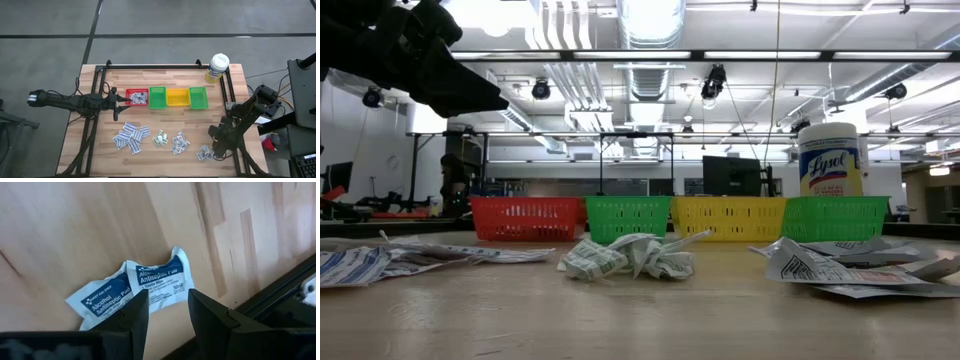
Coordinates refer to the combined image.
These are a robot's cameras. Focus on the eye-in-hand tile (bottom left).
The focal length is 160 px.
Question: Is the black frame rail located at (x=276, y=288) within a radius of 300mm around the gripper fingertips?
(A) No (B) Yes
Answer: (B) Yes

